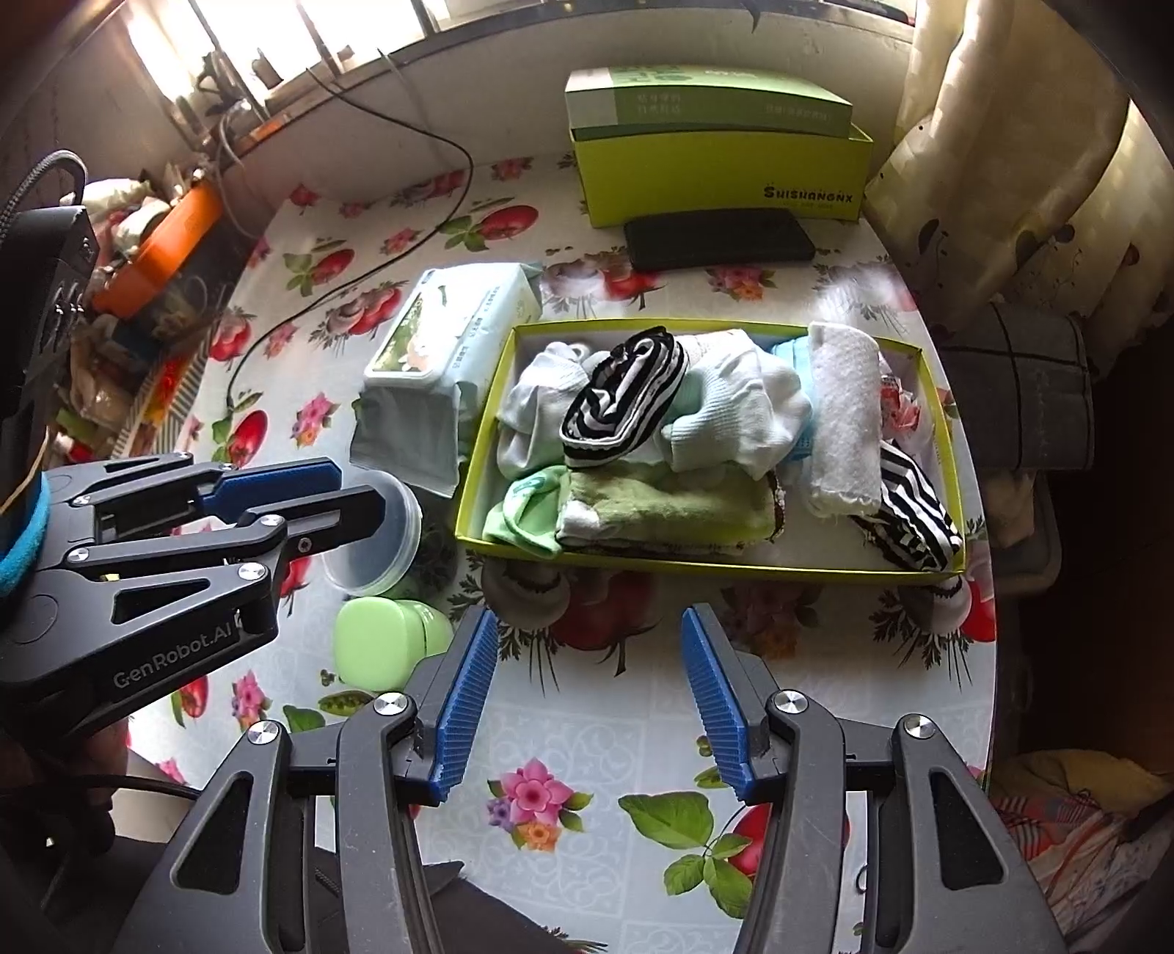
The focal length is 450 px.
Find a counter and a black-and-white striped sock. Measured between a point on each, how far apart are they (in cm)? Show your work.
Counter: at (588, 749), depth ~ 21.5 cm
Black-and-white striped sock: at (624, 401), depth ~ 20.7 cm
Gap in the image plane ~ 18.1 cm
Depth gap = 21.5 - 20.7 = 0.8 cm
Distance = sqrt(gap in the image plane**2 + depth gap**2) = sqrt(18.1**2 + 0.8**2) = 18.1 cm
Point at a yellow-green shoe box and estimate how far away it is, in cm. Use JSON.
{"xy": [720, 180], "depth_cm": 31.7}
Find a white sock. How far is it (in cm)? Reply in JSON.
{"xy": [742, 412], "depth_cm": 19.6}
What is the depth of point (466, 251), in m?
0.400
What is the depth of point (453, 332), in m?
0.257
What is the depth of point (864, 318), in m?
0.285
